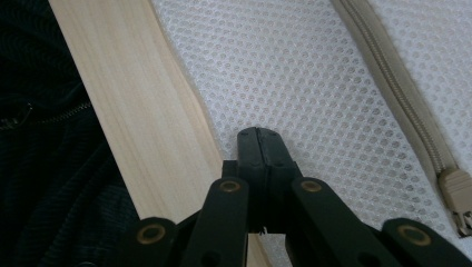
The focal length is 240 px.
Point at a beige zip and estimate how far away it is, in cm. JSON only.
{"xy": [390, 71], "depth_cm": 10.4}
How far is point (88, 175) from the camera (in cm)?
15.7
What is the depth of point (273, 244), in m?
0.102
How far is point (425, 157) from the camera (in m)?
0.103
